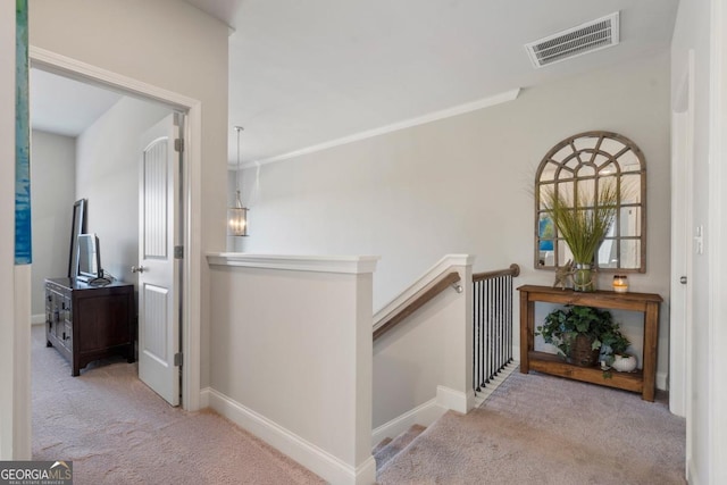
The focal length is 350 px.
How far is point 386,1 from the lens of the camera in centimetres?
211

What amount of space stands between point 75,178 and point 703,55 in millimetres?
6302

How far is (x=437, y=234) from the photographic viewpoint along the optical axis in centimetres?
386

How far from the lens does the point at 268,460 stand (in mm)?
1739

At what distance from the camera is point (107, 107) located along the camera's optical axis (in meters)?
3.77

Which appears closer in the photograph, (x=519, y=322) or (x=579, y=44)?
(x=579, y=44)

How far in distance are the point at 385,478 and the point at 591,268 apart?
2273 millimetres

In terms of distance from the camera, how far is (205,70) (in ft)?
7.50

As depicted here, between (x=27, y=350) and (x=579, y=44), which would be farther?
(x=579, y=44)

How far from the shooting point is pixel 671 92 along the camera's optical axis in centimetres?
238

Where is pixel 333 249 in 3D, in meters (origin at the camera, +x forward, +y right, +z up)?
(4.97, -0.43, -0.10)

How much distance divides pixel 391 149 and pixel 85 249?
3.49m

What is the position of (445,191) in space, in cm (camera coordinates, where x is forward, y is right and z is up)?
(379, 90, 56)

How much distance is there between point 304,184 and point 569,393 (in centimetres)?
424

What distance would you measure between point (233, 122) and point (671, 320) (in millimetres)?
4534

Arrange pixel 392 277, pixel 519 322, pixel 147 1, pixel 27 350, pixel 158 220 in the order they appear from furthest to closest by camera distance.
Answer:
pixel 392 277 > pixel 519 322 > pixel 158 220 > pixel 147 1 > pixel 27 350

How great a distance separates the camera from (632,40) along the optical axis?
8.09ft

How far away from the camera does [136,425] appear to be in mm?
2061

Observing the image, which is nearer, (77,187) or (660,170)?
(660,170)

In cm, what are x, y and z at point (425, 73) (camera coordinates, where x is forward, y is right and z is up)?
(296, 53, 144)

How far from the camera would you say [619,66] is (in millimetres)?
2779

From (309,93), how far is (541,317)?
302 centimetres

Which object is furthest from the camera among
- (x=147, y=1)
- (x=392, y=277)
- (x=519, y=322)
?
(x=392, y=277)
